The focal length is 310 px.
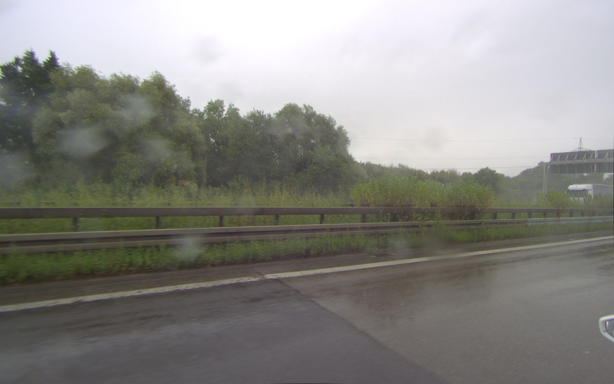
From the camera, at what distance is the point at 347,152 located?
1916 inches

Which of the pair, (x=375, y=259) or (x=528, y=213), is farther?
(x=528, y=213)

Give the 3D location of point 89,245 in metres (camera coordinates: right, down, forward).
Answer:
(-3.88, 0.87, 5.56)

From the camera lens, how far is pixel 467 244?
10492 mm

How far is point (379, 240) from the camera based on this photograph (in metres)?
8.83

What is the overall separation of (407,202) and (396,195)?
44 cm

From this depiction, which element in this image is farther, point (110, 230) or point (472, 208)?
point (472, 208)

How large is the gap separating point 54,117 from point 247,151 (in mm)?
18175

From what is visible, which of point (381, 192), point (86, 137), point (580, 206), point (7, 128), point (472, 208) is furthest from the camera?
point (7, 128)

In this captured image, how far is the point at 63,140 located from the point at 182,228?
31.1 m

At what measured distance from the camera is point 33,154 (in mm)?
38525

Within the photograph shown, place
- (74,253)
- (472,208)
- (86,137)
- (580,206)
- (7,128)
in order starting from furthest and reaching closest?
1. (7,128)
2. (86,137)
3. (580,206)
4. (472,208)
5. (74,253)

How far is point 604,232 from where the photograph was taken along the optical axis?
13.8 m

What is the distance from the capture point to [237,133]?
3853 cm

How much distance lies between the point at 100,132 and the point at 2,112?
19.0 m

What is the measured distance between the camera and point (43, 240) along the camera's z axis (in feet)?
17.3

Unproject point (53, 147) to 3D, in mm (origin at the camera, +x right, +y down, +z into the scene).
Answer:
(-23952, -4211, 29500)

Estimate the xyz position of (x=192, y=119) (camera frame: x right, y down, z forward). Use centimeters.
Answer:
(-1266, -779, 3411)

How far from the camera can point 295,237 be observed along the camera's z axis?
24.3 ft

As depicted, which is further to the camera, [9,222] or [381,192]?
[381,192]

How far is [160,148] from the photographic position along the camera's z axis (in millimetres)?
30304

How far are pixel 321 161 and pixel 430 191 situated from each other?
25099 millimetres

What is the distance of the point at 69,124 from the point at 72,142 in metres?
1.60
